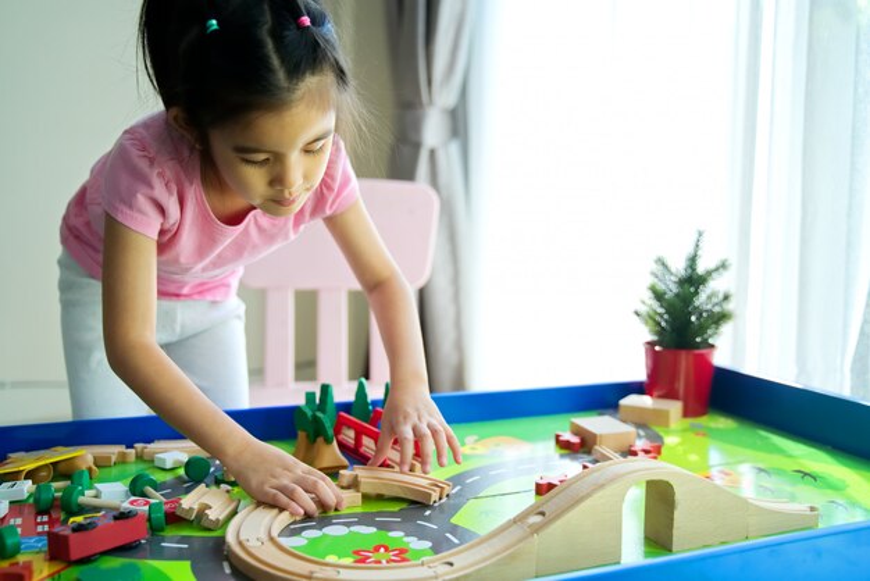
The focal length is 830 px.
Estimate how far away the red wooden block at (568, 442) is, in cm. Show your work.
Opposite edges: (555, 442), (582, 442)
True span ≈ 2.9 cm
Span in the image = 582 - 555 = 27 px
Distance from the camera = focal length · true span / span in the image = 830 · 2.9 / 27 = 89.1 cm
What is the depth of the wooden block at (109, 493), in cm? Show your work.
Opposite edges: (96, 493), (128, 491)
True span ≈ 2.7 cm
Span in the image = √((128 - 96)² + (493 - 491)²) = 32 px
Distance from the camera = focal length · true span / span in the image = 830 · 2.7 / 32 = 70.0 cm
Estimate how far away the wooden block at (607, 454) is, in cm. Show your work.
Opposite edges: (593, 447), (620, 459)
True span ≈ 2.9 cm
Span in the image = √((620 - 593)² + (459 - 447)²) = 30 px
Distance from the camera = focal length · true span / span in the image = 830 · 2.9 / 30 = 80.2 cm
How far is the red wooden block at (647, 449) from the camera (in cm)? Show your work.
Opposite edges: (629, 448), (661, 452)
True span ≈ 3.2 cm
Span in the image = √((661 - 629)² + (452 - 448)²) = 32 px
Distance from the camera = focal length · true span / span in the image = 830 · 3.2 / 32 = 83.0 cm
